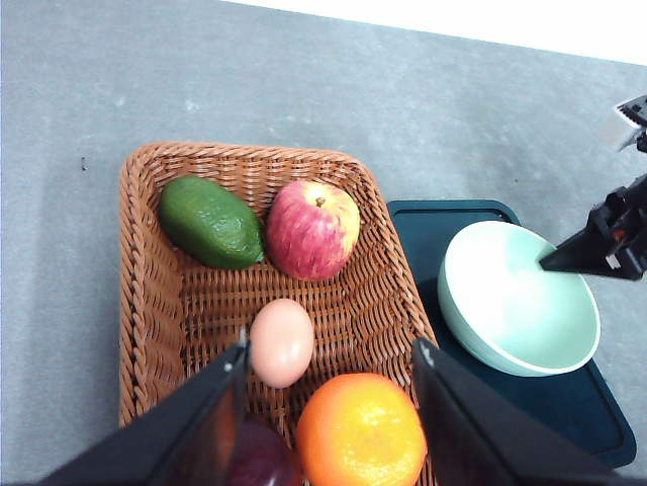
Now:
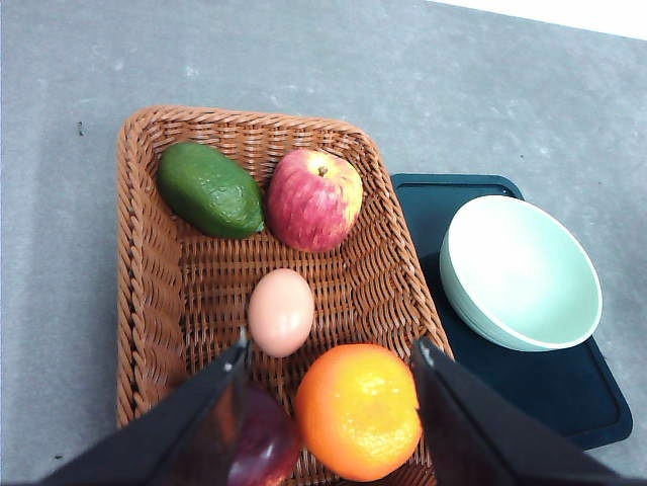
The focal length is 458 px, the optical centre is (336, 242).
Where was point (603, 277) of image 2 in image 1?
[600, 299]
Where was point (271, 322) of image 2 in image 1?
[271, 352]
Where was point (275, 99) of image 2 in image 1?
[273, 131]
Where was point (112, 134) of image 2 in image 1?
[114, 168]
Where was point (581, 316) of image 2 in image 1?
[579, 340]
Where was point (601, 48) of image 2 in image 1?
[591, 72]
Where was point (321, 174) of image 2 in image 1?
[319, 205]
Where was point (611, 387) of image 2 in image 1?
[612, 410]
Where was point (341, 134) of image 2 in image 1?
[337, 164]
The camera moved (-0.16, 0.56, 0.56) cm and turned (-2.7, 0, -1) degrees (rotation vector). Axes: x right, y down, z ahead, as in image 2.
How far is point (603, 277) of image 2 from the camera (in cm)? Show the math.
Same point in image 1: (600, 299)
Lens distortion: small
Corrected for the turn = (600, 299) rotated by (2.7, 0, 1) degrees = (598, 282)
Parallax in x = 598 - 603 = -5 px, too small to triangulate
Estimated depth ≈ 48.5 cm
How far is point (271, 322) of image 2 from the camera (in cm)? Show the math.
Same point in image 1: (271, 352)
Lens distortion: small
Corrected for the turn = (271, 352) rotated by (2.7, 0, 1) degrees = (270, 328)
Parallax in y = 328 - 322 = 6 px, too small to triangulate
Estimated depth ≈ 29.3 cm
